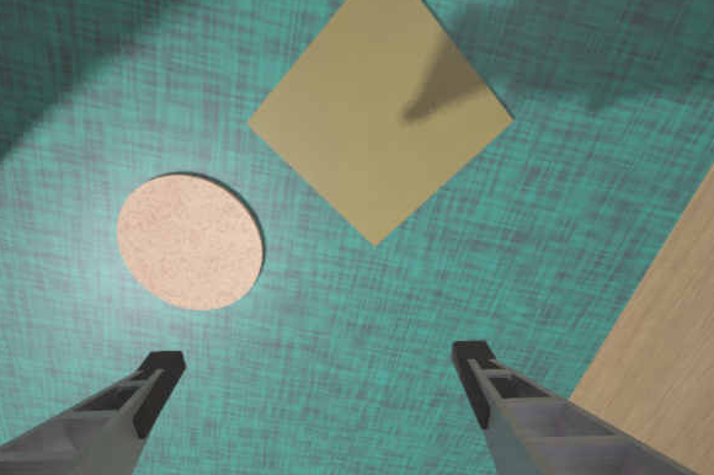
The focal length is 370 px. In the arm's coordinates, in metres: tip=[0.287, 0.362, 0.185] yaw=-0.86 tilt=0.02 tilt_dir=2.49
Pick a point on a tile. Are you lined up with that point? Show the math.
Tile: pixel (379, 108)
Going straight down, the gripper lands at: (332, 218)
Offset right in the image ≈ 0.029 m
Offset up in the image ≈ 0.062 m
Image right, in the arm's axes = (cos(yaw), sin(yaw)) = (cos(-0.86), sin(-0.86)) = (0.652, -0.758)
Image up, in the arm's axes = (-sin(yaw), cos(yaw)) = (0.758, 0.652)
Move = offset right * image right + offset up * image up = 0.029 * (0.652, -0.758) + 0.062 * (0.758, 0.652) = (0.066, 0.018) m
New position = tip + move = (0.287, 0.362) + (0.066, 0.018) = (0.353, 0.380) m
Distance to move = sqrt(0.066^2 + 0.018^2) = 0.068 m
Lined up (within 0.02 m)? 0.068 >= 0.02, so no
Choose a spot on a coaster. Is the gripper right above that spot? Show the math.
Coaster: pixel (190, 241)
Going straight down, the gripper lands at: (332, 218)
Offset right in the image ≈ -0.093 m
Offset up in the image ≈ -0.011 m
Image right, in the arm's axes = (cos(yaw), sin(yaw)) = (cos(-0.86), sin(-0.86)) = (0.652, -0.758)
Image up, in the arm's axes = (-sin(yaw), cos(yaw)) = (0.758, 0.652)
Move = offset right * image right + offset up * image up = -0.093 * (0.652, -0.758) + (-0.011) * (0.758, 0.652) = (-0.069, 0.063) m
New position = tip + move = (0.287, 0.362) + (-0.069, 0.063) = (0.218, 0.425) m
Distance to move = sqrt((-0.069)^2 + 0.063^2) = 0.093 m
Lined up (within 0.02 m)? 0.093 >= 0.02, so no
